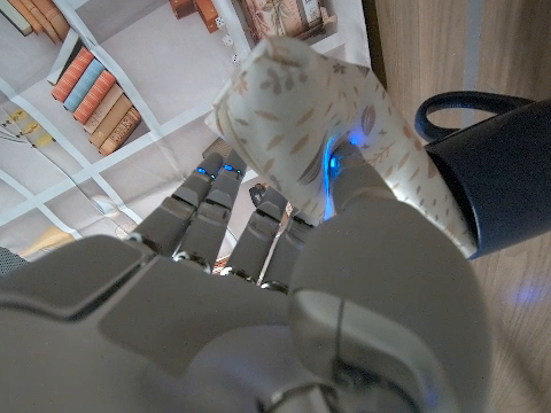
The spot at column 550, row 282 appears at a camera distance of 9.8 in.
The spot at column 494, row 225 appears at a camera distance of 5.9 in.
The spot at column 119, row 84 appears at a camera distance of 16.8 in.
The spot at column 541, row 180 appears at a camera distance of 5.6 in.
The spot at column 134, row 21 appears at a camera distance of 14.9 in.
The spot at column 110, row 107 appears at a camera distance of 17.6 in.
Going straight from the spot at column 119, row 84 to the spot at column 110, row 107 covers 1.7 in.
